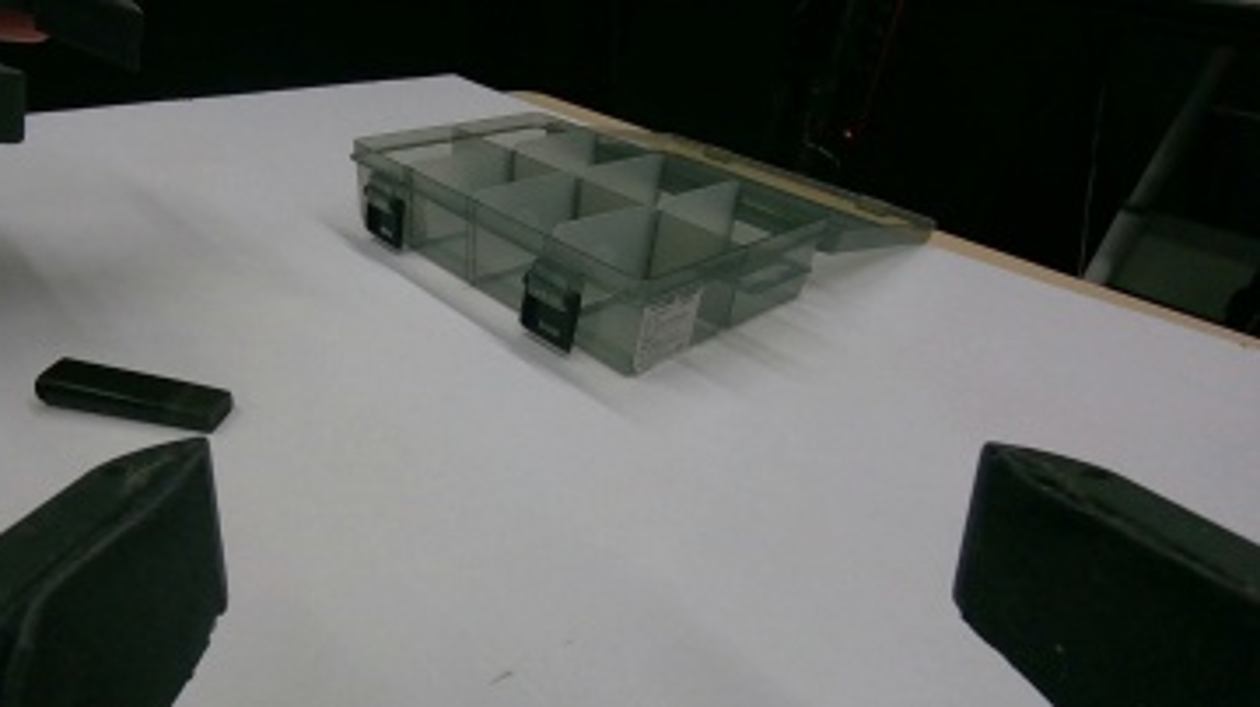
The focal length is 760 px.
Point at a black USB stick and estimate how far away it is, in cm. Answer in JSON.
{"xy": [85, 386], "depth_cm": 24.6}
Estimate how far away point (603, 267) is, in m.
0.278
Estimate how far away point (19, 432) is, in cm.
23.8
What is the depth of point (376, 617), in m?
0.191
